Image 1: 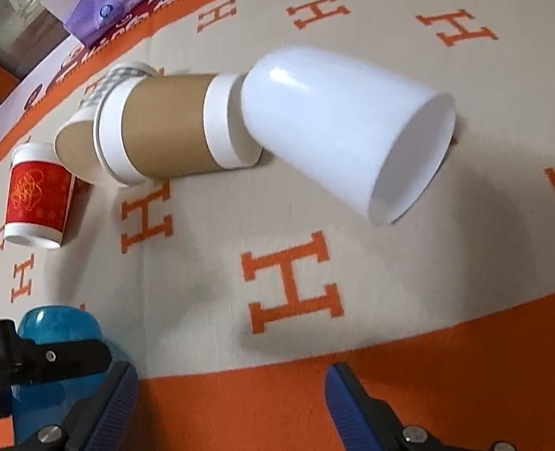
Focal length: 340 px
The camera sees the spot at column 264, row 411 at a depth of 13 cm.
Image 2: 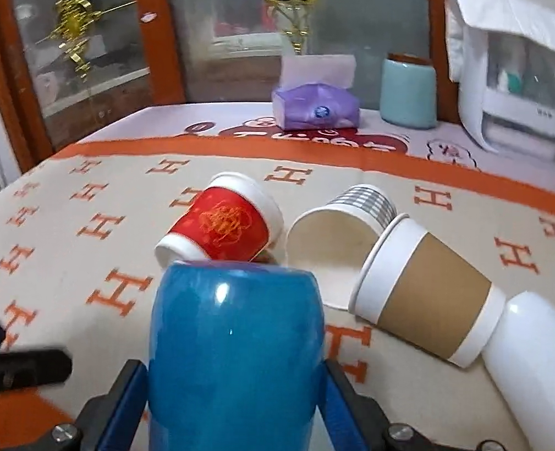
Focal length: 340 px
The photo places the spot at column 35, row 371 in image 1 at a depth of 10 cm.
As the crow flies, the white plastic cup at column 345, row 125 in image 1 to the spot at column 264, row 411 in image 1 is 12 cm.
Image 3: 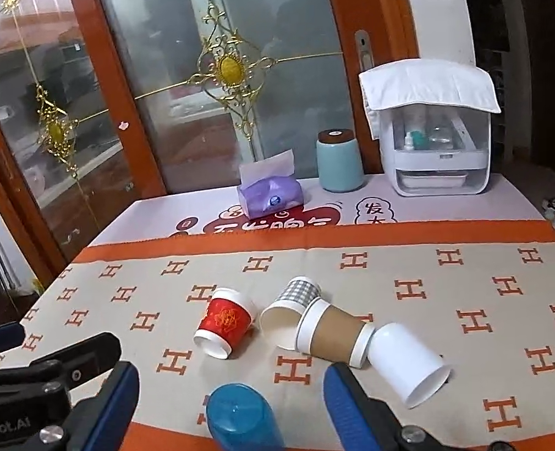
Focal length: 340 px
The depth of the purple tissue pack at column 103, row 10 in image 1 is 39 cm.
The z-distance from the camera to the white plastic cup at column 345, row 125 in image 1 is 12 cm.
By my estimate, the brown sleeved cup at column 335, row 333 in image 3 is 36 cm from the camera.
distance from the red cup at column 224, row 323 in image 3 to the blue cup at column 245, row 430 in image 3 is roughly 19 cm
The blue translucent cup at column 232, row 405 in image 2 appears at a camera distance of 9 cm.
